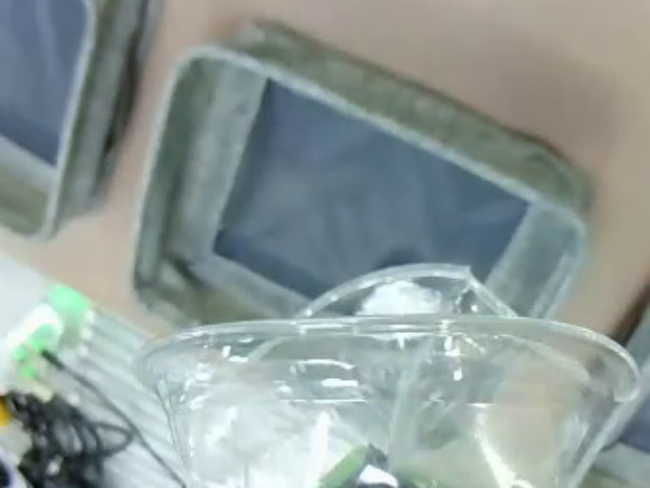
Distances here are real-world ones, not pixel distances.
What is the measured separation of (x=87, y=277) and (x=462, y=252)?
1.132 feet

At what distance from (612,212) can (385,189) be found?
16.1 centimetres

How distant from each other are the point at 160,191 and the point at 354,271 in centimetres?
16.0

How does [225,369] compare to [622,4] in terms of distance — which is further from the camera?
[622,4]

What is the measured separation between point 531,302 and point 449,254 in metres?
0.073

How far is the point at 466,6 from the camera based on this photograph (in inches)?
17.41

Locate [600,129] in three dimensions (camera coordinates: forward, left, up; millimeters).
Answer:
(442, -183, 78)

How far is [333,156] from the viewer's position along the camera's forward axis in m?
0.502

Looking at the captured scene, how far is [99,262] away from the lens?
617 mm

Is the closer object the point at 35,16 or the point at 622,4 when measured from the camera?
the point at 622,4

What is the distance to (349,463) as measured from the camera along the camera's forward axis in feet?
0.356

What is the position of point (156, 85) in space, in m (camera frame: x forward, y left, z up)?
(0.535, 0.132, 0.125)

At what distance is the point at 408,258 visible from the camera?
0.513 metres

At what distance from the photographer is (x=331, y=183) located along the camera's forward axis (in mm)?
512

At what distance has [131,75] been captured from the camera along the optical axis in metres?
0.532

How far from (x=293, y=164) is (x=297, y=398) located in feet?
1.347

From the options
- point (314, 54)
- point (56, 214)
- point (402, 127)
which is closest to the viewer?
point (402, 127)

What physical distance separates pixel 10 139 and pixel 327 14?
1.027 ft

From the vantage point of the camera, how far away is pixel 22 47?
55.5 centimetres

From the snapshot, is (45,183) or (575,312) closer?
(575,312)

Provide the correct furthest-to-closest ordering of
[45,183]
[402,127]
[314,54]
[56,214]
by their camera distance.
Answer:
[45,183], [56,214], [314,54], [402,127]

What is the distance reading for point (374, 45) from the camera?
471 mm

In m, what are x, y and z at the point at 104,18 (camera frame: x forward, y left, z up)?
(0.478, 0.160, 0.164)
